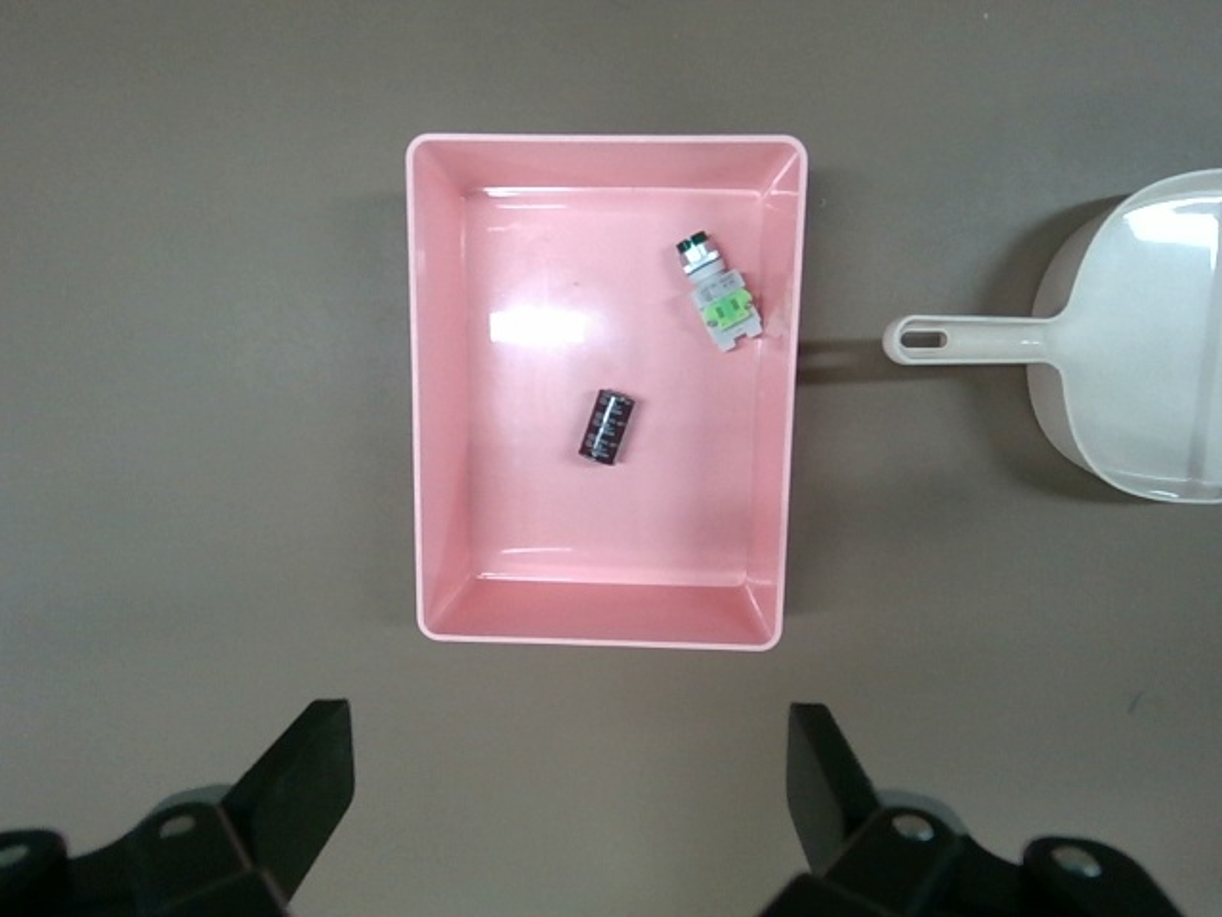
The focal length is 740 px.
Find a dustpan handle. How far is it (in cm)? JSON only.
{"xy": [919, 339], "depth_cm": 55.3}
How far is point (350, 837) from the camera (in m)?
0.62
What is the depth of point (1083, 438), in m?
0.56
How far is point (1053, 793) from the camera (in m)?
0.60
